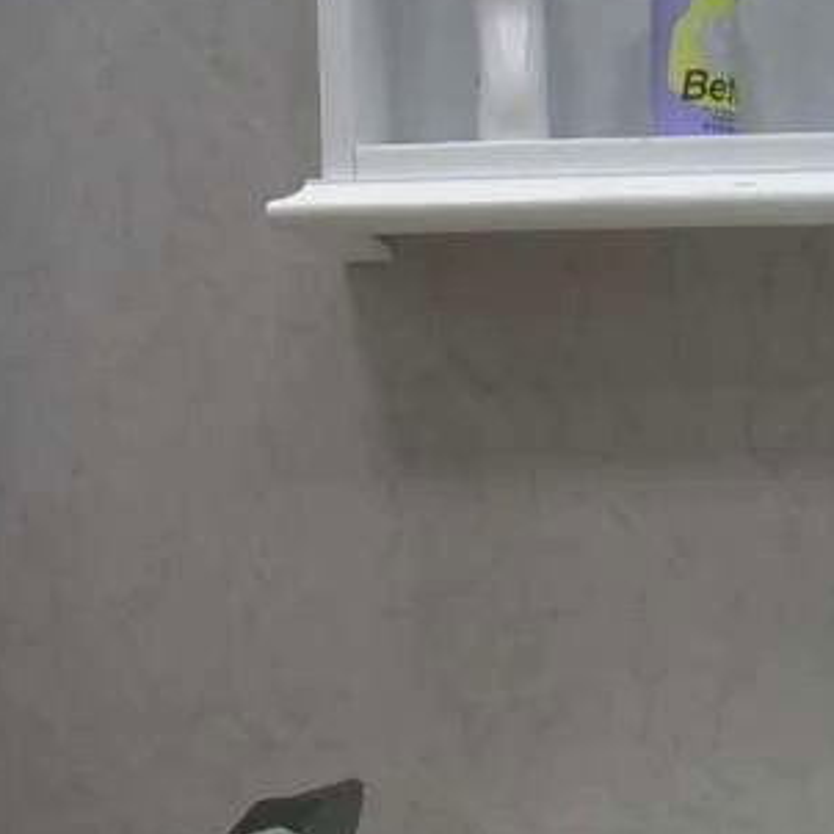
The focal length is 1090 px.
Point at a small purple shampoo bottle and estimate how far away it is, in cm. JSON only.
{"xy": [697, 45], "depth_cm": 52.4}
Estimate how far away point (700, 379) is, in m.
0.623
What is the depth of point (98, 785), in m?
0.690
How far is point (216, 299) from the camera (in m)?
0.644
